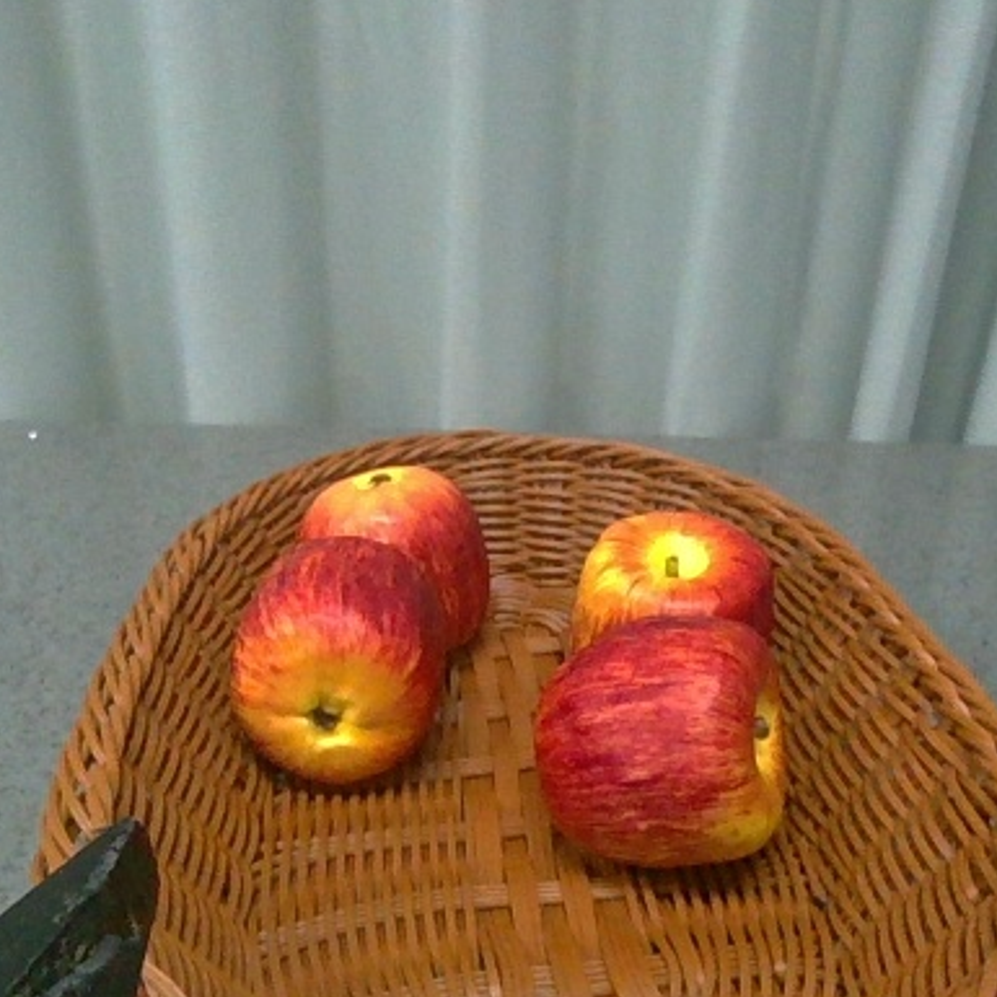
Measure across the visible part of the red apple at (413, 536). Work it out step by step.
Actual size ≈ 6.6 cm
Opposite edges: (339, 481), (487, 591)
Apparent size = √((487 − 339)² + (591 − 481)²) = 184 px
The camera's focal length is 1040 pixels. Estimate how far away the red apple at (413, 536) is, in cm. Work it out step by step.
Depth = focal length × actual size / apparent size = 1040 × 6.6 / 184 = 37.3 cm
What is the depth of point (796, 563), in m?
0.37
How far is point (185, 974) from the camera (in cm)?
22.1
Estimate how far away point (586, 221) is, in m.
0.62
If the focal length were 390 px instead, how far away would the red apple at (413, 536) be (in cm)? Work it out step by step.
Depth = focal length × actual size / apparent size = 390 × 6.6 / 184 = 14.0 cm
